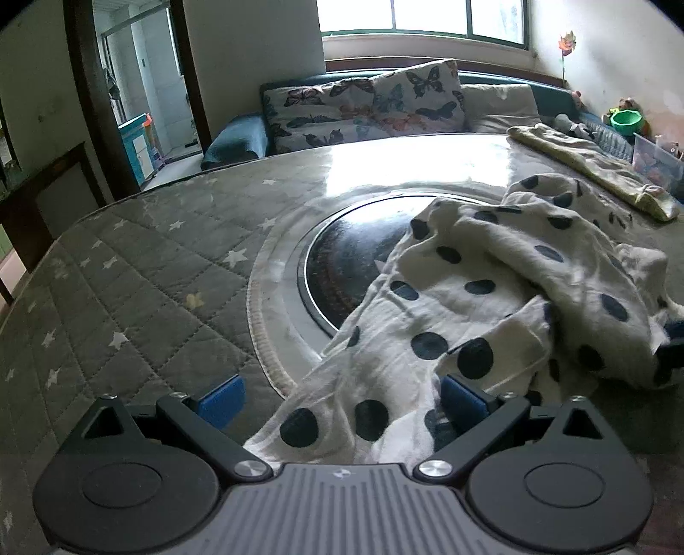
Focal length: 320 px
Please compute the straight-line distance between the surface at (x=481, y=346) and the surface at (x=315, y=360). I need it in centimeters.
Answer: 9.6 cm
How far are the surface at (x=596, y=154) and the surface at (x=580, y=304) from each other in centimeters?
Answer: 50.4 cm
quick check: the surface at (x=567, y=355) or the surface at (x=233, y=245) closer to cam?
Answer: the surface at (x=567, y=355)
Less than 30 cm between the lens and the surface at (x=580, y=304)? (yes/no)
Answer: yes
How long would a straight line from the surface at (x=233, y=245) to the surface at (x=157, y=181) be in centimeters?
Answer: 307.4 cm
Tell me the distance from the viewpoint to the surface at (x=315, y=360). I need it in centimeters.
Answer: 18.9 cm
How far away from the viewer does the surface at (x=157, y=181) sit in centimeters?
Answer: 257.8 cm
Need depth of the surface at (x=481, y=346) from the camera. I need it in centimeters.
Answer: 14.7 cm
